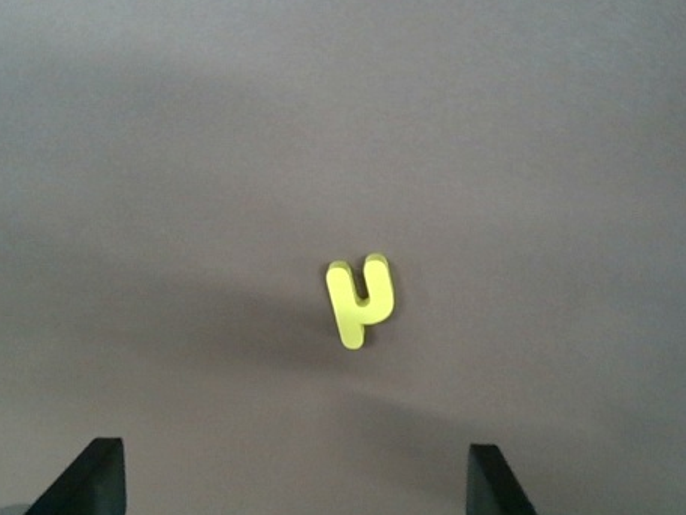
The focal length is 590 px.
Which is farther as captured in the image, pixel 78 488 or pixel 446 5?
pixel 446 5

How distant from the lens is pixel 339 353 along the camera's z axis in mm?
235

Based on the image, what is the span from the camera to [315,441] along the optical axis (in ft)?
0.813

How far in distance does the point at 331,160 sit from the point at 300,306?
5.9cm

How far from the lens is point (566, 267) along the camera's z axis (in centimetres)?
21.6

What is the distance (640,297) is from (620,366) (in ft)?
0.095

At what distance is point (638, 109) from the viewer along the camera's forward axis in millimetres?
197

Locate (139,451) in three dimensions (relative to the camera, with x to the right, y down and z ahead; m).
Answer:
(-0.090, 0.086, 0.257)

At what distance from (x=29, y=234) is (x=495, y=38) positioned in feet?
0.628

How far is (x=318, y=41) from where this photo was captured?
200 mm

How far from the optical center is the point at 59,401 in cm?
25.3

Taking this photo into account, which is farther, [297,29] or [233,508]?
[233,508]

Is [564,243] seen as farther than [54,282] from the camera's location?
No

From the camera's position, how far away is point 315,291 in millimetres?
228

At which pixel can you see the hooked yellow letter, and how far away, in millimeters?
(358,304), 221 millimeters

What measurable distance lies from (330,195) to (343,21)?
2.37 inches

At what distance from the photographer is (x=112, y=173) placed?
0.220m

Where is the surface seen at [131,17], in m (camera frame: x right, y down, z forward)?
(-0.075, -0.085, 0.202)
